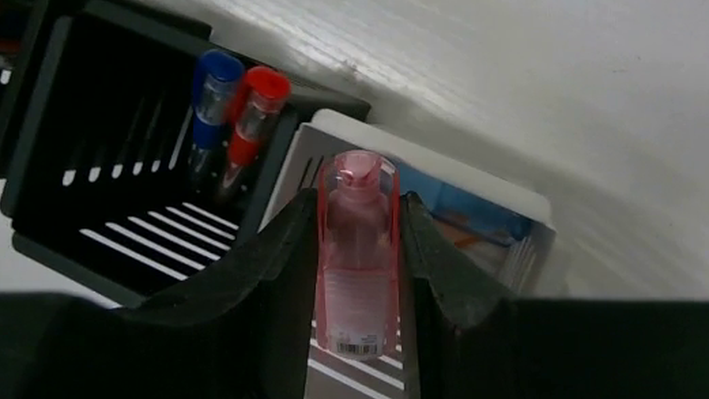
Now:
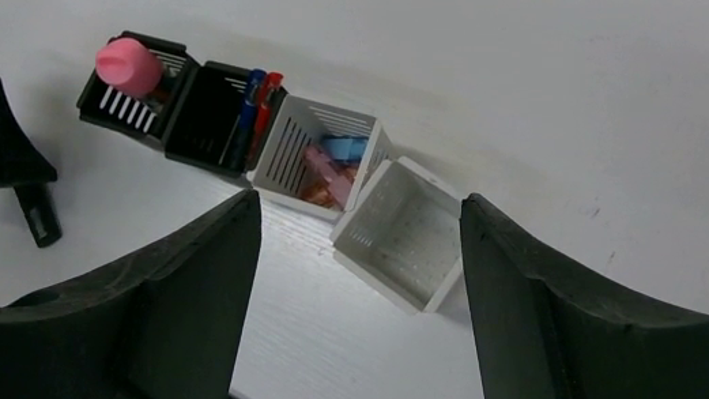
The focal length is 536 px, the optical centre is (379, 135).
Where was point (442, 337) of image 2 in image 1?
out of view
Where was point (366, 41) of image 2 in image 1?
out of view
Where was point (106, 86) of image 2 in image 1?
out of view
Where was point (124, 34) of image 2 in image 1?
out of view
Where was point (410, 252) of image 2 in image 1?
hidden
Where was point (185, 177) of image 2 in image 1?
hidden
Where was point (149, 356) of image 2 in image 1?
on the gripper
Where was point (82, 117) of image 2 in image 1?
out of view
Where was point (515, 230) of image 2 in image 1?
on the gripper
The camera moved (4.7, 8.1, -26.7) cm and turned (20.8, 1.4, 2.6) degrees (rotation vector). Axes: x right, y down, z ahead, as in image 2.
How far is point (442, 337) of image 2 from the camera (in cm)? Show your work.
Same point in image 1: out of view, so can't triangulate
Estimated depth ≈ 43.0 cm
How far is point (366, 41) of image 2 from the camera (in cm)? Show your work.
Same point in image 1: out of view, so can't triangulate
Estimated depth ≈ 52.8 cm
